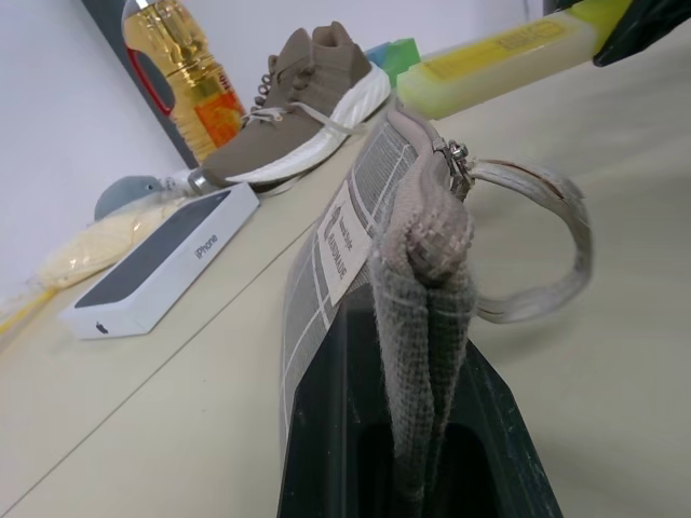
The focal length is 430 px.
the surface at column 436, row 475 distance from lens = 6.0 centimetres
the surface at column 86, row 324 distance from lens = 31.7 centimetres
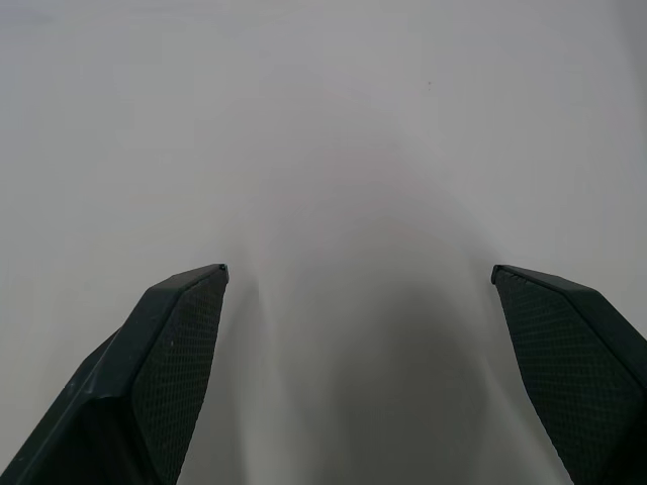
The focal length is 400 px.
the surface at column 556, row 425 distance from lens = 7.3 centimetres
the surface at column 176, row 344 distance from lens = 7.0 centimetres
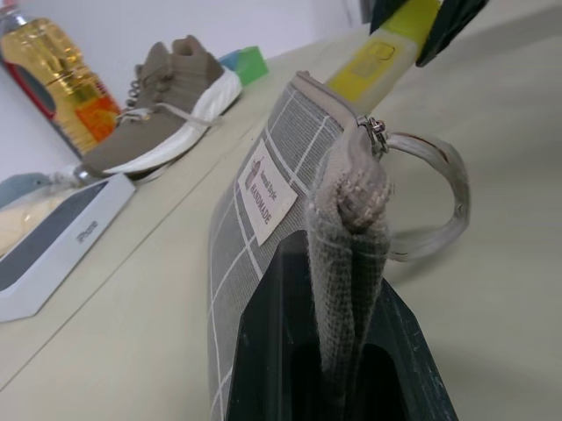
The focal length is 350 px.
the surface at column 87, row 70 distance from lens = 53.0 centimetres
the surface at column 54, row 346 distance from lens = 21.8 centimetres
